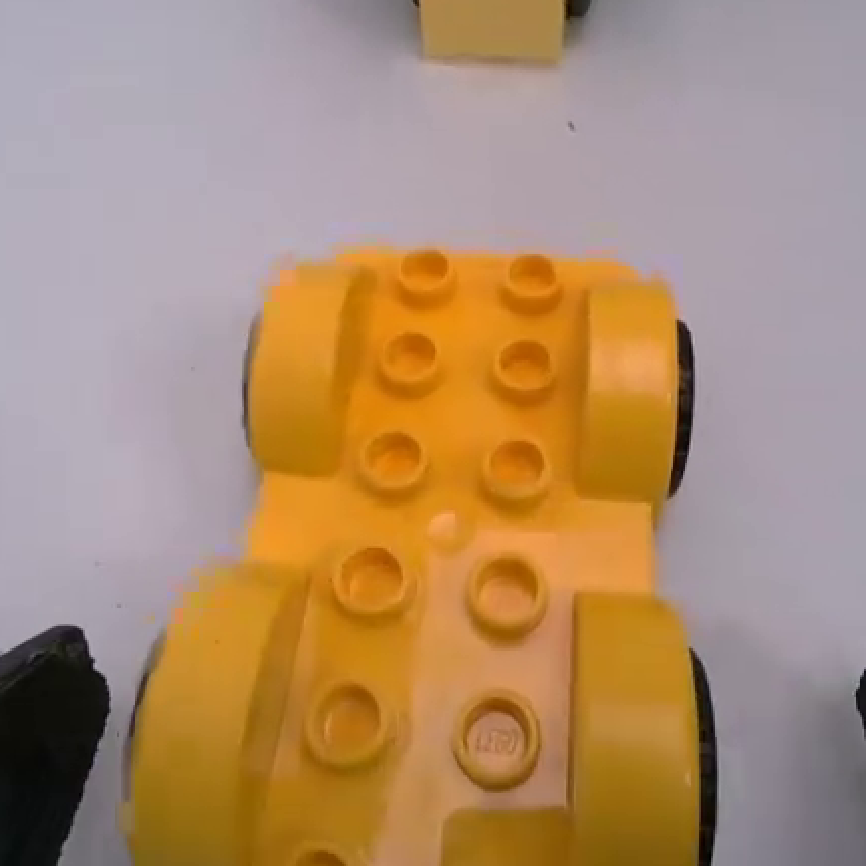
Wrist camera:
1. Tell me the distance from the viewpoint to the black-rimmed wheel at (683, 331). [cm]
10.8cm
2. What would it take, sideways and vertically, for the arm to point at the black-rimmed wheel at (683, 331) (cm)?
right by 2.8cm / up by 3.2cm
